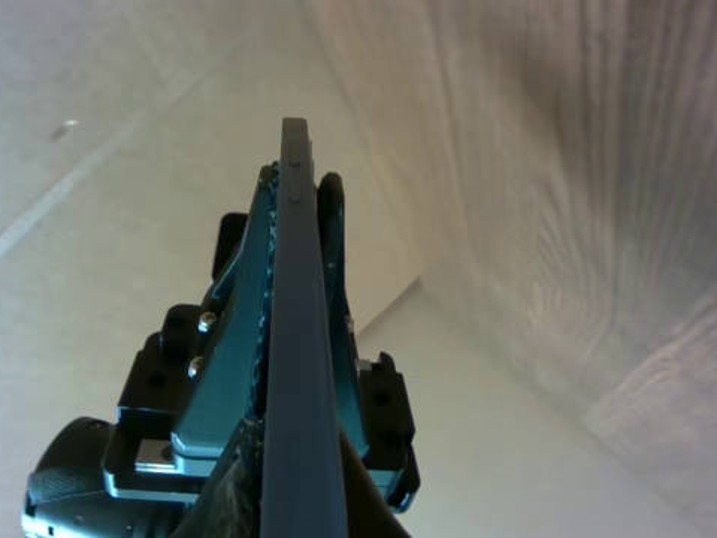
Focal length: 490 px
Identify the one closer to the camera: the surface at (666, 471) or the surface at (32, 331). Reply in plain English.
That's the surface at (32, 331).
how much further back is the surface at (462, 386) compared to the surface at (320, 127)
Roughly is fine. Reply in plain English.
44 cm, approximately.
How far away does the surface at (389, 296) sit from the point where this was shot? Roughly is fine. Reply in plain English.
Estimated at 99 cm.
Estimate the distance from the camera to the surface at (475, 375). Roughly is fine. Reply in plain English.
That's 98 cm.
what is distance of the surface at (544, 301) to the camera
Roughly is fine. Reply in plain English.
It's about 55 cm away.
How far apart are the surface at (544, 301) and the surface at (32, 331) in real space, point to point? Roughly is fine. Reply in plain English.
Estimated: 54 cm.
